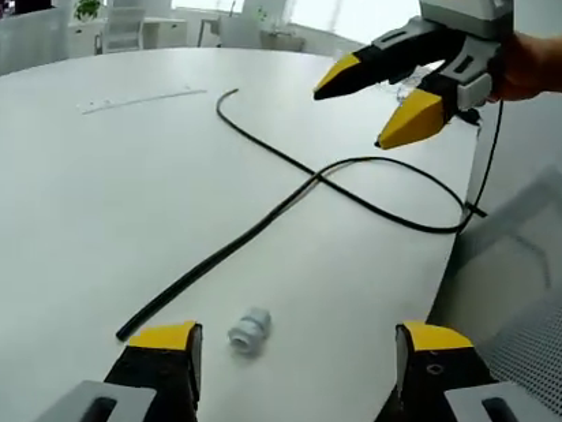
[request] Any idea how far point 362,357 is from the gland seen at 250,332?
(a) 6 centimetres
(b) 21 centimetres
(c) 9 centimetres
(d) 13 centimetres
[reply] (c) 9 centimetres
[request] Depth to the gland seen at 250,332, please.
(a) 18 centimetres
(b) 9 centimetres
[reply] (a) 18 centimetres
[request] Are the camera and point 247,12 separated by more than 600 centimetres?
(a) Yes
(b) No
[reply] (b) No
